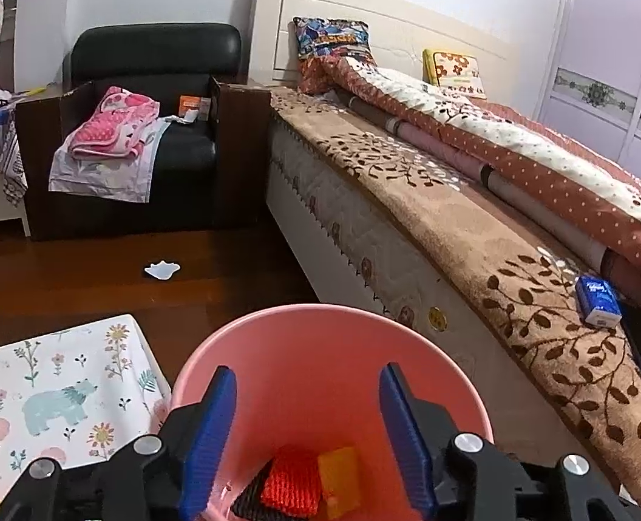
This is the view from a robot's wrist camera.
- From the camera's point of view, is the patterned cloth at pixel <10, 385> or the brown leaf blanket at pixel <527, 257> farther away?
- The brown leaf blanket
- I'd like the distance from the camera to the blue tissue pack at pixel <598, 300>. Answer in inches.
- Roughly 15.3in
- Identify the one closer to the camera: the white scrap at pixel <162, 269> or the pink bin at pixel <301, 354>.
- The pink bin
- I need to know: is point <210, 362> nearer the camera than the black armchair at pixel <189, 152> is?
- Yes
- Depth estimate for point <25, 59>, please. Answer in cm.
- Roughly 117.4cm
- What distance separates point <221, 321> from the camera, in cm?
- Roughly 100.7cm
